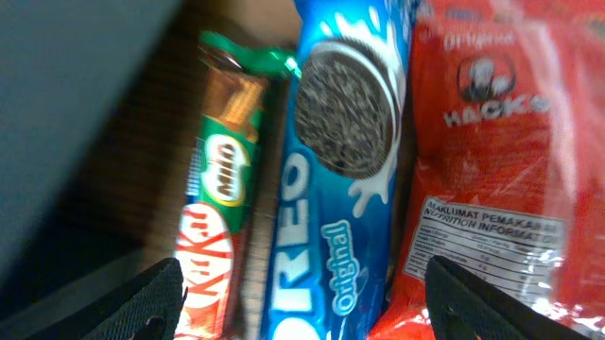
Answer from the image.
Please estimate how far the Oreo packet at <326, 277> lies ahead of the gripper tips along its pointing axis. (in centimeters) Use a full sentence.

In the pointing direction, the distance still to close between the jaws and the Oreo packet at <326, 277> is 0.7 cm.

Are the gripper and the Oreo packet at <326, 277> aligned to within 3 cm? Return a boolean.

true

